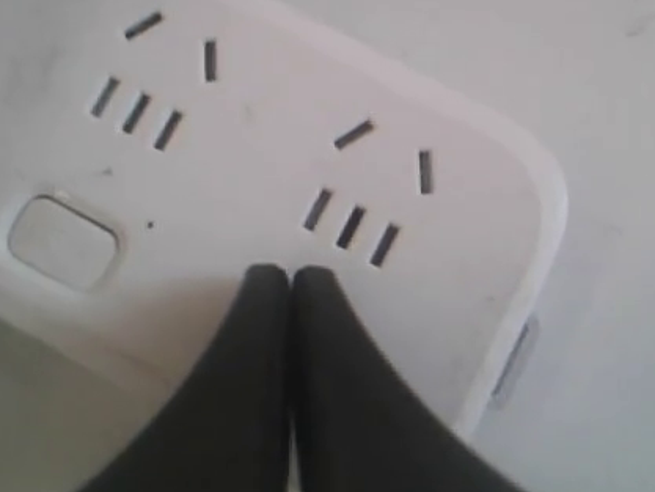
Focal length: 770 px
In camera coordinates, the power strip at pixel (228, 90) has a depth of 129 mm.
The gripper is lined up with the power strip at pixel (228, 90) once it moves 9 mm left and 38 mm up.
